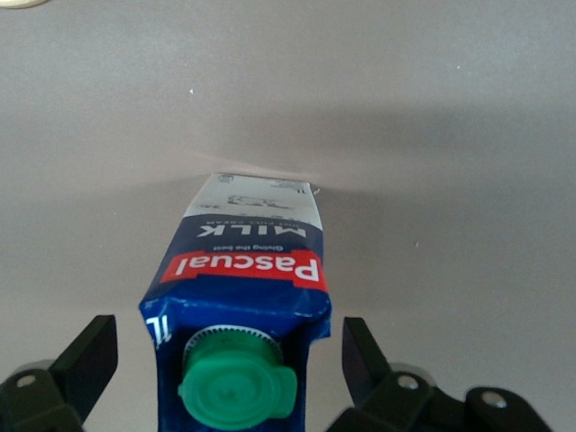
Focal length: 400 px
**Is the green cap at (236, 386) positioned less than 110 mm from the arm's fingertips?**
Yes

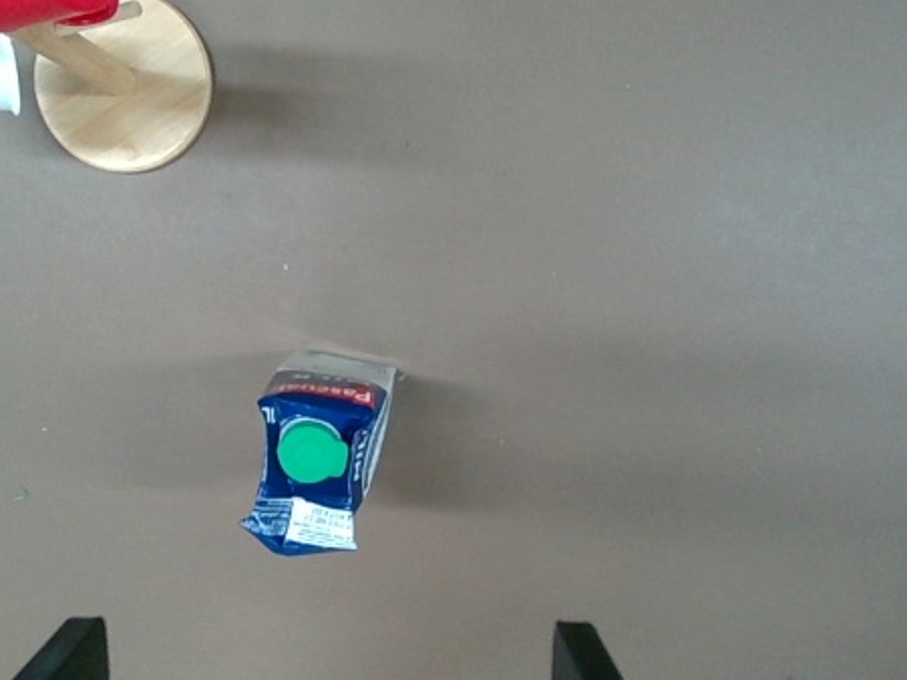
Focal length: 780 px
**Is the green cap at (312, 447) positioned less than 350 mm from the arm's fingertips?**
Yes

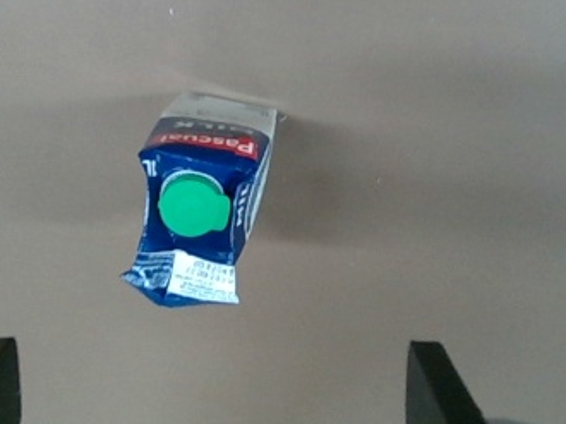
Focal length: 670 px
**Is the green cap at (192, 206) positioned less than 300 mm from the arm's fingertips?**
Yes

